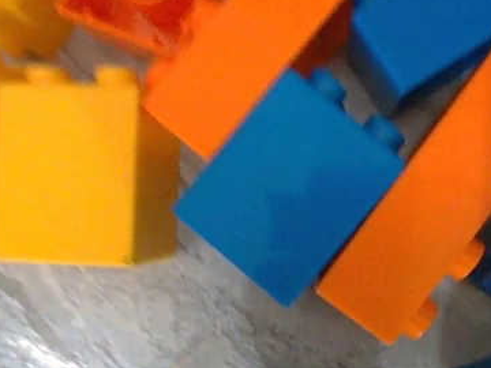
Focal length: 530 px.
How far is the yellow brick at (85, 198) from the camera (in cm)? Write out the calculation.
True size ≈ 3.8 cm
Opposite edges: (84, 263), (88, 85)
Size in the image = √((88 - 84)² + (263 - 85)²) = 178 px
Distance from the camera = focal length × true size / size in the image = 530 × 3.8 / 178 = 11.3 cm
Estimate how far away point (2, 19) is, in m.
0.119
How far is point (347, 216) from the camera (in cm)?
10.8
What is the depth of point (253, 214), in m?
0.109
